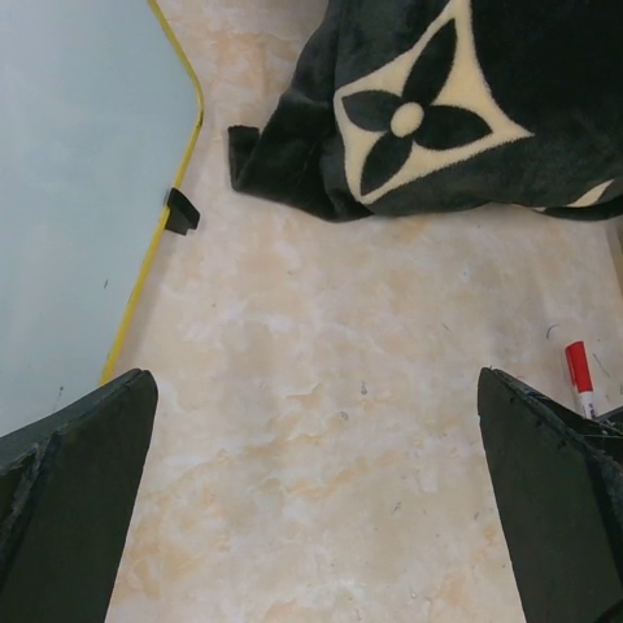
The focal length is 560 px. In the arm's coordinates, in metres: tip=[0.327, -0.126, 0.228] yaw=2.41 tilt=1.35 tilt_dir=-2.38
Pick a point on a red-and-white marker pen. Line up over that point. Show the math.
Red-and-white marker pen: pixel (574, 351)
Going straight down, the gripper lands at: (197, 499)
Error right in the picture ≈ 0.292 m
Error up in the picture ≈ 0.127 m
Picture right, in the arm's axes = (cos(yaw), sin(yaw)) = (cos(2.41), sin(2.41)) = (-0.744, 0.668)
Picture up, in the arm's axes = (-sin(yaw), cos(yaw)) = (-0.668, -0.744)
Move = error right · picture right + error up · picture up = 0.292 · (-0.744, 0.668) + 0.127 · (-0.668, -0.744) = (-0.302, 0.101) m
New position = tip + move = (0.327, -0.126) + (-0.302, 0.101) = (0.025, -0.025) m
Length of the move = √((-0.302)² + 0.101²) = 0.318 m
Already lined up (within 0.02 m)? 0.318 ≥ 0.02, so no
